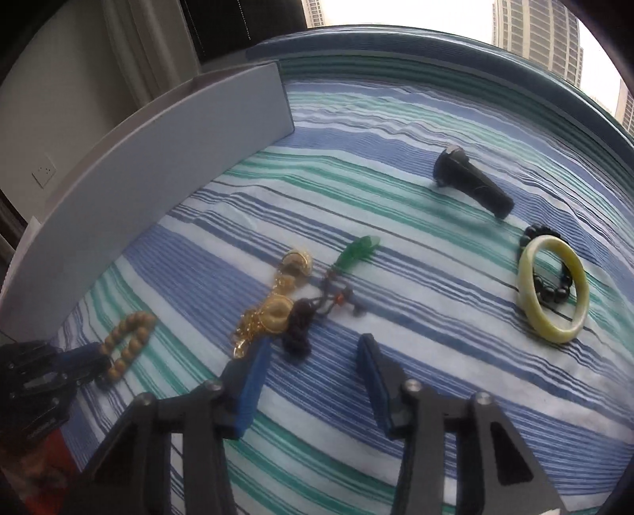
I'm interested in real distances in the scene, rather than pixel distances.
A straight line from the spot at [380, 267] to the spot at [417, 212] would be 6.1 cm long.
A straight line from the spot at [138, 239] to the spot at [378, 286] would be 24.7 cm long.
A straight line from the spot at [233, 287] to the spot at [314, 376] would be 8.2 cm long.
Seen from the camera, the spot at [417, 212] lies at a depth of 17.1 cm.
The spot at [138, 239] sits 21.8 cm from the camera.
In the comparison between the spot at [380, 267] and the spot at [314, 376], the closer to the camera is the spot at [314, 376].
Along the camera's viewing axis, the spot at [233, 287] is 16.4 cm out.
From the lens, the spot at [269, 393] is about 12.3 cm away.
